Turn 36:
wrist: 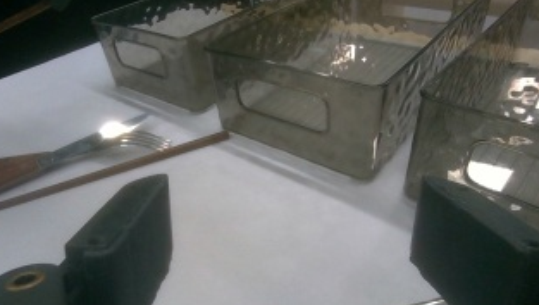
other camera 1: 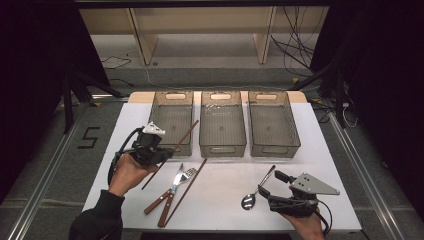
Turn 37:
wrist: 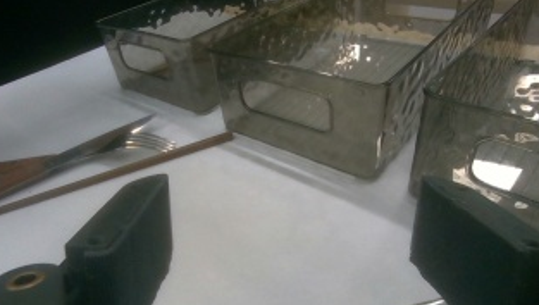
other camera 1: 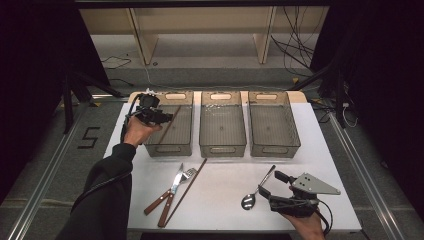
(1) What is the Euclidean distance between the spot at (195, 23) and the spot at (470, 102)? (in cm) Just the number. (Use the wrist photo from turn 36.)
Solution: 37
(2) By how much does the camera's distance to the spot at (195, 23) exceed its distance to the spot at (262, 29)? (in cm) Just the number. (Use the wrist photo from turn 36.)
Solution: 16
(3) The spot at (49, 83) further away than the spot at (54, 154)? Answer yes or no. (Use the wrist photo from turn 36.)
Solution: Yes
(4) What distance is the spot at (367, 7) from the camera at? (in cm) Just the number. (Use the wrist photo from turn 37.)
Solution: 48
